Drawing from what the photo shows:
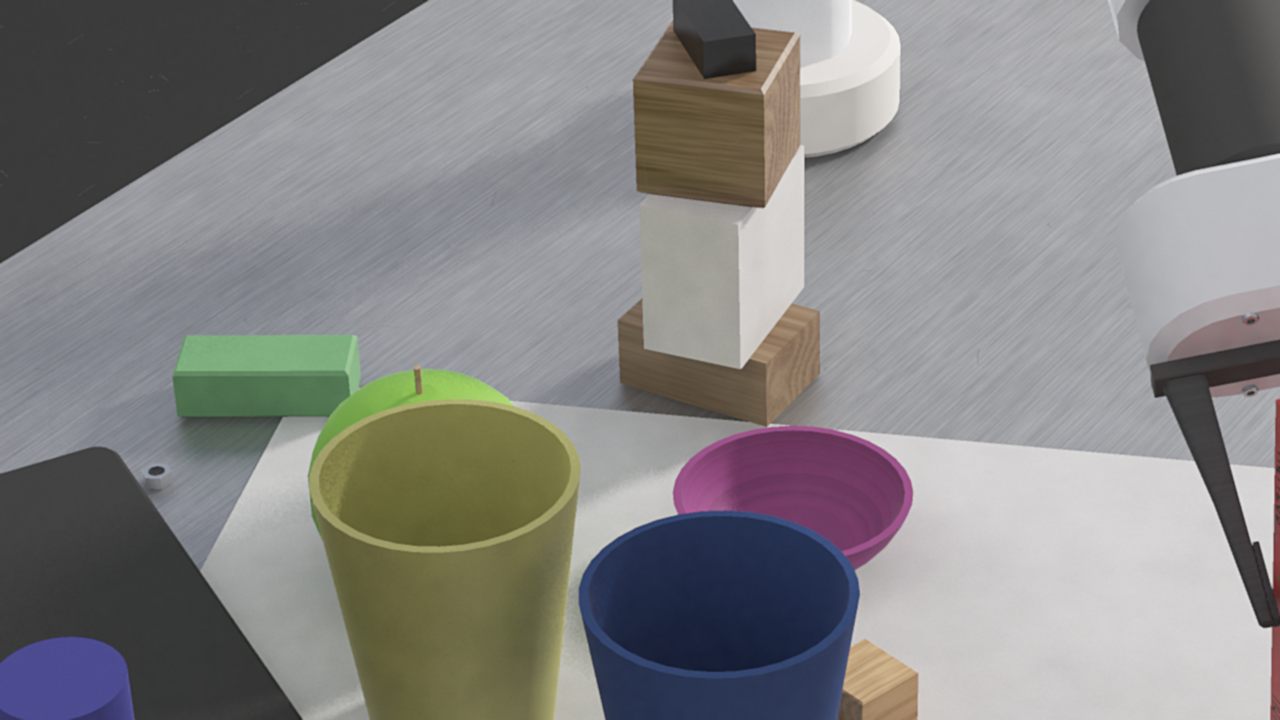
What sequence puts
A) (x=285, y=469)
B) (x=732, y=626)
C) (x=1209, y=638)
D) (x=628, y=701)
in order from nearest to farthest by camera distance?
1. (x=628, y=701)
2. (x=732, y=626)
3. (x=1209, y=638)
4. (x=285, y=469)

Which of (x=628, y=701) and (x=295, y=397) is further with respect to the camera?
(x=295, y=397)

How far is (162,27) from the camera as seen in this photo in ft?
10.549

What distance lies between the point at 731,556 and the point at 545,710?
84mm

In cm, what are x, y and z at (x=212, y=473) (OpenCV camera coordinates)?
(-15.7, 4.2, 118.4)

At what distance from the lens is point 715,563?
100.2cm

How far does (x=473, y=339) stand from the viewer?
1.257 metres

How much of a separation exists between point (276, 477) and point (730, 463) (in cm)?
16.9

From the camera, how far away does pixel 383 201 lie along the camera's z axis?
135.2cm

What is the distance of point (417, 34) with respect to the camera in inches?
58.37

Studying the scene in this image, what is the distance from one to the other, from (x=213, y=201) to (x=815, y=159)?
255 mm

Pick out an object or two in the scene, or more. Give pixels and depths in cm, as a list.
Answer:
- cube [717,123]: 114.1 cm

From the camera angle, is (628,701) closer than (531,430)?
Yes

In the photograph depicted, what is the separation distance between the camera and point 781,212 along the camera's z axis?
118.7cm

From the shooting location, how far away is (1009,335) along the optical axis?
124.8 centimetres

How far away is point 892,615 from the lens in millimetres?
1098

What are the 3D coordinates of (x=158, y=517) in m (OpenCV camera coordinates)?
(-0.170, 0.056, 1.139)

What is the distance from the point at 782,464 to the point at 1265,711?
199 millimetres
